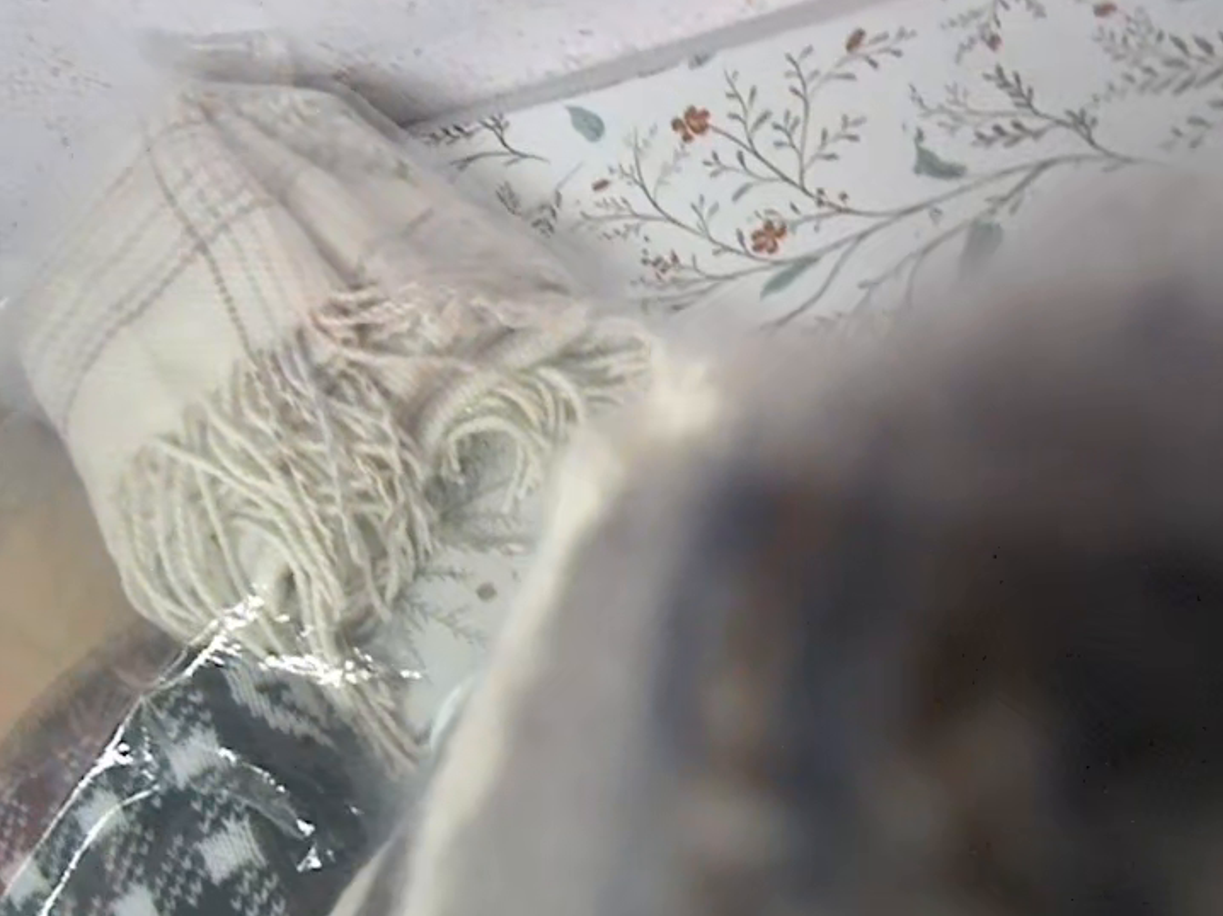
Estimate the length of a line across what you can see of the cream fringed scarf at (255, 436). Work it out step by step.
Physical size ≈ 22.4 cm
Opposite edges: (146, 615), (422, 166)
Size in the image = √((422 - 146)² + (615 - 166)²) = 527 px
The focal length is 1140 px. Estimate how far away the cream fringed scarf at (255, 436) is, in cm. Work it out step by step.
Depth = focal length × physical size / size in the image = 1140 × 22.4 / 527 = 48.5 cm
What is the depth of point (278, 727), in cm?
44.6
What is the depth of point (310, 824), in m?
0.421
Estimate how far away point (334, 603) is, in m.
0.468
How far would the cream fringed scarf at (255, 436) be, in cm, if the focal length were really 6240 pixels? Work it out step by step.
Depth = focal length × physical size / size in the image = 6240 × 22.4 / 527 = 265.2 cm
